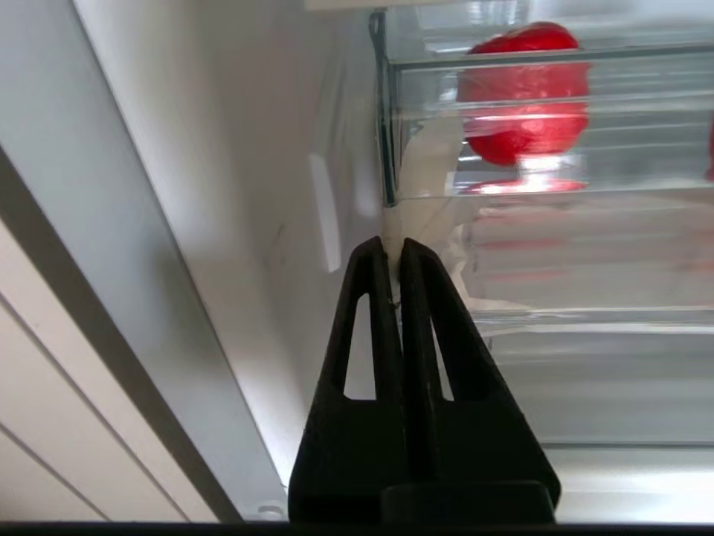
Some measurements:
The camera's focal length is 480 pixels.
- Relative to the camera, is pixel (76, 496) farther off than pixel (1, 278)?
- yep
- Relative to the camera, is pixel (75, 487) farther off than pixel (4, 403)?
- yep
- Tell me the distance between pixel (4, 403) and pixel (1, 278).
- 8.2 centimeters
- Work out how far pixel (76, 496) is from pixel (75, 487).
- 1.2 centimeters
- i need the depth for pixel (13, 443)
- 22.2 centimeters
